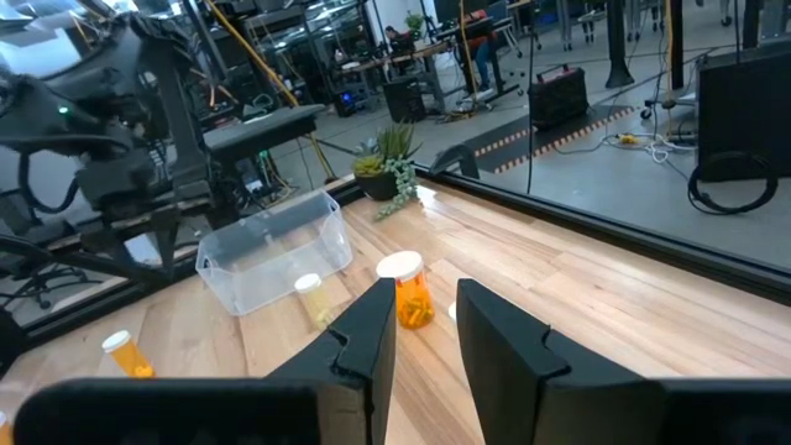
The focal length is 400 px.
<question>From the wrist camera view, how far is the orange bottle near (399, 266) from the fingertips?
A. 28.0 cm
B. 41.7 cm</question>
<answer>A</answer>
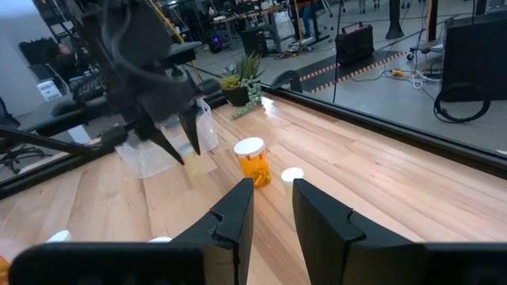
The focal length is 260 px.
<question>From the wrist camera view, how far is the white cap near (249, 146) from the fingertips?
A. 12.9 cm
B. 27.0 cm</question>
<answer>B</answer>
